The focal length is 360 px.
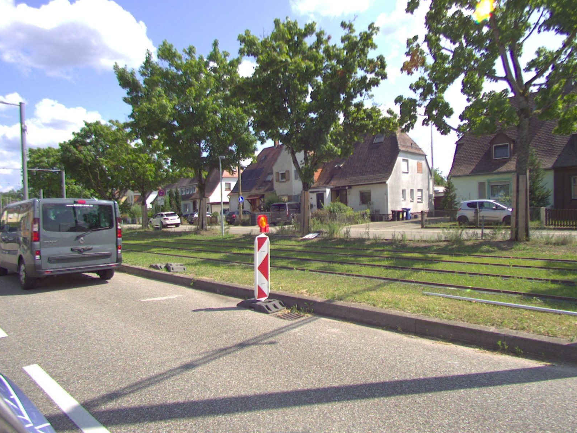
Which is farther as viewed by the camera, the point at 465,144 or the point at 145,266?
the point at 465,144

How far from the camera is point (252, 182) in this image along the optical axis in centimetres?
4513

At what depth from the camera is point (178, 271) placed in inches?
351

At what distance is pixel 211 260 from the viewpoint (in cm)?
1191

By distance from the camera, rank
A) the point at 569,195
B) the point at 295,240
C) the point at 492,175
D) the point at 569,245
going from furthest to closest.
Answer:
the point at 492,175 > the point at 569,195 > the point at 295,240 > the point at 569,245

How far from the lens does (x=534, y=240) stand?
11839mm

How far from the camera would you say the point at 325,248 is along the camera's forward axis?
1451 cm

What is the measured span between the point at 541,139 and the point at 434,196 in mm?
12865

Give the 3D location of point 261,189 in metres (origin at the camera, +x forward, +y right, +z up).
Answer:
(42.87, -3.21, 3.05)

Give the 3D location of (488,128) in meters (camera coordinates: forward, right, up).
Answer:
(12.85, 7.28, 3.10)

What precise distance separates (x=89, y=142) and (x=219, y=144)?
935 inches

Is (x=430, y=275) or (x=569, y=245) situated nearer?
(x=430, y=275)

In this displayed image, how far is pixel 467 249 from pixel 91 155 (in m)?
37.2

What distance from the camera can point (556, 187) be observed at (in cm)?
2242

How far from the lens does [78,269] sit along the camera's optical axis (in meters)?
7.44

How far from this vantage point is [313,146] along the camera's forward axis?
1735 centimetres

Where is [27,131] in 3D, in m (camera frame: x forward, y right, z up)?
(23.40, -16.64, 5.25)

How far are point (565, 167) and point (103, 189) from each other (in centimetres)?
4535

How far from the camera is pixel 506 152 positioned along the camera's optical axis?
25.2 m

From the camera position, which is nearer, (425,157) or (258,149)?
(258,149)

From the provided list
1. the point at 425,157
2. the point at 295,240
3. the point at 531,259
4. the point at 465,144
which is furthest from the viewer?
the point at 425,157

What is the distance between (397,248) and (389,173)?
18709 millimetres

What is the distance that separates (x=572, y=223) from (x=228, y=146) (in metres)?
23.7
